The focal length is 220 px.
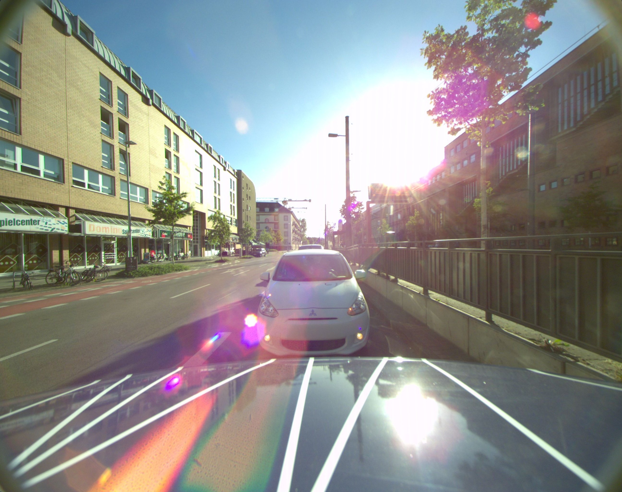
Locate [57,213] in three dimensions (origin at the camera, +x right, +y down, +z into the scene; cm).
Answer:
(-1757, -244, 1509)

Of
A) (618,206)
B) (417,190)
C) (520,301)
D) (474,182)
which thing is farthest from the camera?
(417,190)

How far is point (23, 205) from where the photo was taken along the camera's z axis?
543 inches

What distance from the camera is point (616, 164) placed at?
19334 millimetres

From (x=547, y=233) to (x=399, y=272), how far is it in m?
32.2

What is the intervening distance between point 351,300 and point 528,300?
1.85 m

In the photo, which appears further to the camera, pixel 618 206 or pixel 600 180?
pixel 600 180

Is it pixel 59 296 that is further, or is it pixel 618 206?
pixel 618 206

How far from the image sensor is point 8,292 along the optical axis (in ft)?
31.6

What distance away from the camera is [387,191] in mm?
8479

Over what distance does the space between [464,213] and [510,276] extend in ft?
160

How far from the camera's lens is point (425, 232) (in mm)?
48126

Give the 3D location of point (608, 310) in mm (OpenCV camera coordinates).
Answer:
(1981, 418, 1461)

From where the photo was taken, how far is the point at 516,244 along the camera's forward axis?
2903cm

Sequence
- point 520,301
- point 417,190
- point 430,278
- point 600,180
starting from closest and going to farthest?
1. point 520,301
2. point 430,278
3. point 600,180
4. point 417,190

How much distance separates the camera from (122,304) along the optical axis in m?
7.14

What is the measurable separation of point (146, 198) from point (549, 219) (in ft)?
146

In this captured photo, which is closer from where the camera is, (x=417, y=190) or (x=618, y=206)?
(x=618, y=206)

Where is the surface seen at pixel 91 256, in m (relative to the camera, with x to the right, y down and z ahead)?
(-18.24, 0.67, 18.04)

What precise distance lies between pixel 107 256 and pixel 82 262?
197cm

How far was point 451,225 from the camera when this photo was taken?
38.5 metres

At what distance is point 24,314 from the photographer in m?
6.37

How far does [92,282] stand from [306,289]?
1440 cm
